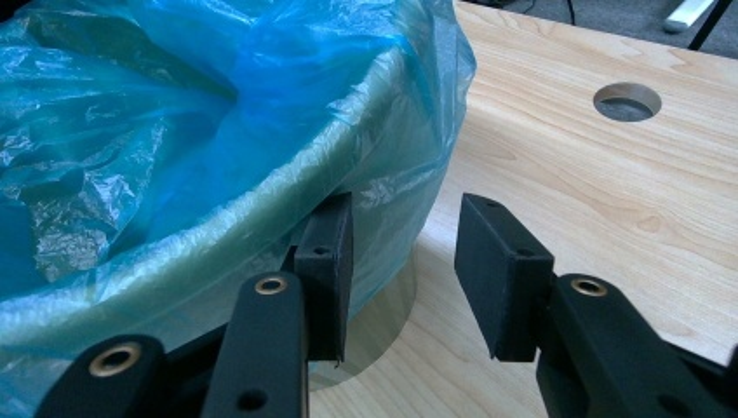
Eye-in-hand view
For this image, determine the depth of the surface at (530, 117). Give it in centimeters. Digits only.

33.6

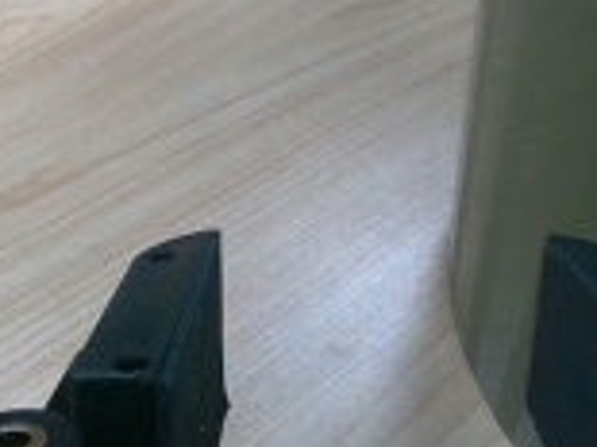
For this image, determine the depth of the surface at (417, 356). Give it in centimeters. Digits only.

18.6

